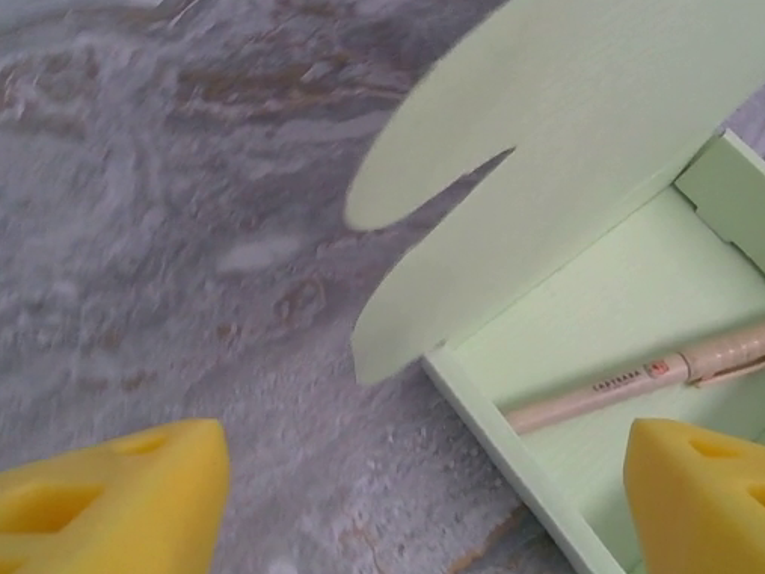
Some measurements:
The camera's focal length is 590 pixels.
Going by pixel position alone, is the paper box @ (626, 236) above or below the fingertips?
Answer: above
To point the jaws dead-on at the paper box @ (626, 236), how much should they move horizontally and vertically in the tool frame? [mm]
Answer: right 90, then down 45
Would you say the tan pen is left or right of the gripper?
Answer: right
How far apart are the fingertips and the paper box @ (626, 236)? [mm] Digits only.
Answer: 197
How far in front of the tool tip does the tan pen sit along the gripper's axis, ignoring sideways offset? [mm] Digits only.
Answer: 124
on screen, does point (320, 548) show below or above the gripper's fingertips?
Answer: below
